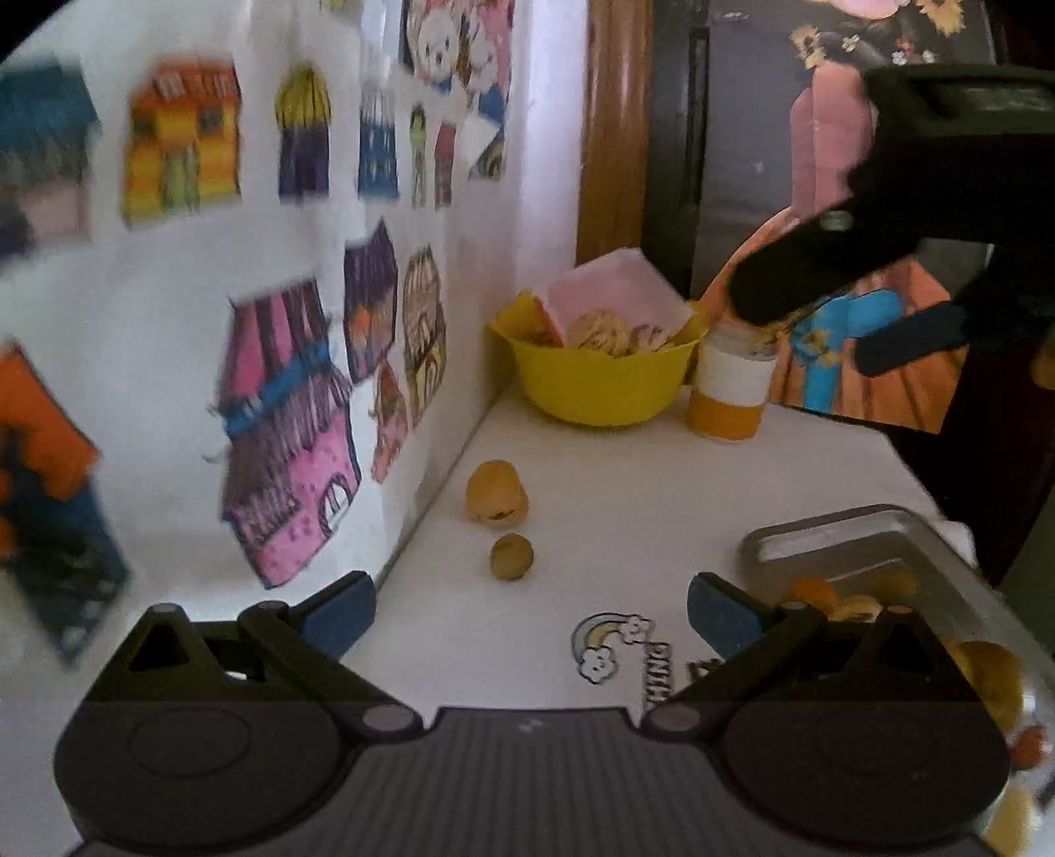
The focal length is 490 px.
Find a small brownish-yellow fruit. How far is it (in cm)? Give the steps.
Position in the image: (511, 554)
Edge pixels: (512, 533), (512, 580)
Size in the image = 580 − 533 = 47 px
Physical size ≈ 2.9 cm
Depth = focal length × physical size ÷ size in the image = 490 × 2.9 ÷ 47 = 30.2 cm
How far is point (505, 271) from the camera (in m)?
0.493
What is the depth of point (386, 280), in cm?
21.1
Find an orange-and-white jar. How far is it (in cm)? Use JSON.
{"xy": [734, 370], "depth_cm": 42.7}
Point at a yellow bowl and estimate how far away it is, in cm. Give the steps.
Position in the image: (587, 388)
Edge pixels: (513, 353), (686, 374)
Size in the image = √((686 − 513)² + (374 − 353)²) = 174 px
Physical size ≈ 16.4 cm
Depth = focal length × physical size ÷ size in the image = 490 × 16.4 ÷ 174 = 46.2 cm
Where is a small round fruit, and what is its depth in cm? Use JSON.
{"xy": [811, 591], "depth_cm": 25.9}
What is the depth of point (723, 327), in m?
0.453
